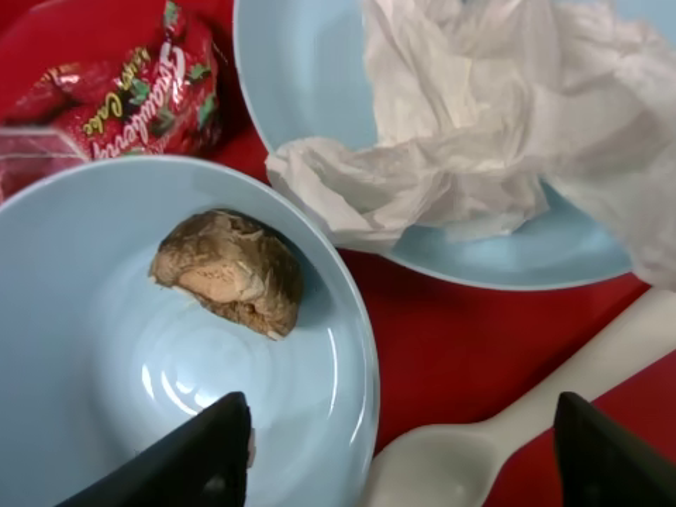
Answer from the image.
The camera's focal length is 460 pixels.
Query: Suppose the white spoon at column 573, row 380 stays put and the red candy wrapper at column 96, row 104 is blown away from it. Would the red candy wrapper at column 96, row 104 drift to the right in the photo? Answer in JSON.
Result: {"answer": "no"}
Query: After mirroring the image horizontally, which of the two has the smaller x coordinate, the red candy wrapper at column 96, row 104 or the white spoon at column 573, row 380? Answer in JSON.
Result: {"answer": "the white spoon"}
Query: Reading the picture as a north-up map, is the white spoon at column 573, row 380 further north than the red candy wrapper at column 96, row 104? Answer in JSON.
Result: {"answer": "no"}
